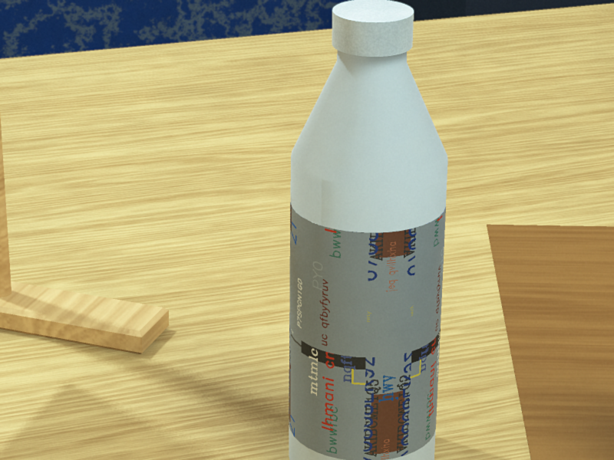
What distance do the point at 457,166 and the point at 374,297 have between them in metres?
0.371

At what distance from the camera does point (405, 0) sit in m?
3.002

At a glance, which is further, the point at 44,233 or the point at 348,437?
the point at 44,233

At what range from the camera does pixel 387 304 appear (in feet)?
2.173

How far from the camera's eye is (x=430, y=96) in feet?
3.720

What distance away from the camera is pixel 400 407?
0.683 m

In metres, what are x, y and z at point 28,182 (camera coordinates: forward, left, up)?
(0.992, 0.158, 0.027)

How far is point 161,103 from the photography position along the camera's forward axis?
3.659 ft

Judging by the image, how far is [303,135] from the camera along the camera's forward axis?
2.172ft

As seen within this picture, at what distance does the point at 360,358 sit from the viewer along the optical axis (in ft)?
2.201

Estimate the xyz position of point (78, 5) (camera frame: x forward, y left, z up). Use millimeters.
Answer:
(3822, 497, 489)

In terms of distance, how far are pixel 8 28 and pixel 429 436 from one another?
3.244 meters

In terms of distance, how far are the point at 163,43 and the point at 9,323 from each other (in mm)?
3096

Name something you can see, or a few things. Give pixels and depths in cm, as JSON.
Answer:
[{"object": "bottle", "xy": [366, 251], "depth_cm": 65.3}]

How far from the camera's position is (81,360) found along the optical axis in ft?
2.610

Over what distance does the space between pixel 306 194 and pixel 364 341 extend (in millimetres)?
61

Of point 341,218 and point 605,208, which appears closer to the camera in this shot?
point 341,218

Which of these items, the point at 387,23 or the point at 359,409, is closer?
the point at 387,23
